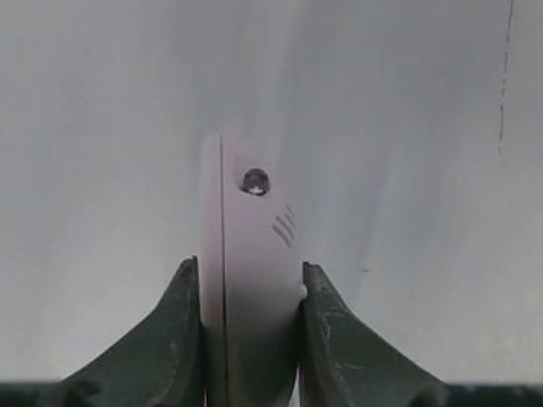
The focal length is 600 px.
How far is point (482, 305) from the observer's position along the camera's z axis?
16.6cm

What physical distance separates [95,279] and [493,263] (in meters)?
0.133

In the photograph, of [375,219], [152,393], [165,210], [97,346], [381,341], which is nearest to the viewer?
[152,393]

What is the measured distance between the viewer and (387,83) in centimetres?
16.2

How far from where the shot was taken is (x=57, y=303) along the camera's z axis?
0.221 m

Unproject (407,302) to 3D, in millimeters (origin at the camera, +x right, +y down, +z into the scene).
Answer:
(39, 28, 173)

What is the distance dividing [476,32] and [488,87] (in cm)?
1.4

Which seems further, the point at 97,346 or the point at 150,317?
the point at 97,346

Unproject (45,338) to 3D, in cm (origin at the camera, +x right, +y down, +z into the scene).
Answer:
(-8.6, 5.1, 22.6)

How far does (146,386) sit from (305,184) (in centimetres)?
10.6

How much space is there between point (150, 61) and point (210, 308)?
104 mm

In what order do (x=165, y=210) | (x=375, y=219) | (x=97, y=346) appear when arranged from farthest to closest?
(x=97, y=346) > (x=165, y=210) > (x=375, y=219)

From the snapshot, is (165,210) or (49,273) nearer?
(165,210)

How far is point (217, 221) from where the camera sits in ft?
0.347

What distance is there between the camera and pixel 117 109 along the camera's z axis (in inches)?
7.62

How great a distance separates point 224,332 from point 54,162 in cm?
12.6

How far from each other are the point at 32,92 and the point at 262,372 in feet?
0.463

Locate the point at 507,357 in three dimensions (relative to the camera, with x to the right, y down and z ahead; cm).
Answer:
(6.5, 4.3, 16.6)

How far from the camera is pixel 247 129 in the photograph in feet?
0.587

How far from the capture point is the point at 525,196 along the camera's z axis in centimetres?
15.6

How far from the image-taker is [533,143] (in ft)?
0.499

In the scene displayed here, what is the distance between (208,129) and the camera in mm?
183

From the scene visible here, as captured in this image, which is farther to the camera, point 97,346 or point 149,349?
point 97,346
